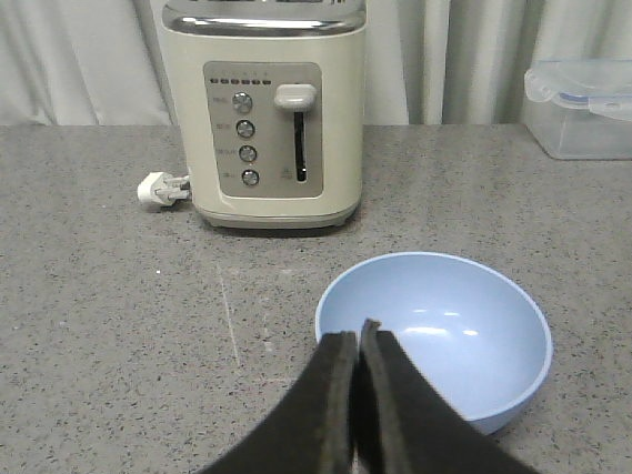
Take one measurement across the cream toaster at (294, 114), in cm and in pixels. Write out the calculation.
Actual size: about 14.1 cm
Endpoints: (177, 111), (362, 116)
Apparent size = sqrt((362 - 177)^2 + (116 - 111)^2) = 185 px
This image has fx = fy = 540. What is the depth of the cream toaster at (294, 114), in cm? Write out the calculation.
Depth = focal length * actual size / apparent size = 540 * 14.1 / 185 = 41.2 cm
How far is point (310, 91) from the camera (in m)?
0.386
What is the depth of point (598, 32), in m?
0.661
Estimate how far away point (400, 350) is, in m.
0.109
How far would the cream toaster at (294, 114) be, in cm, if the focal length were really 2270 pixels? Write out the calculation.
Depth = focal length * actual size / apparent size = 2270 * 14.1 / 185 = 173.0 cm
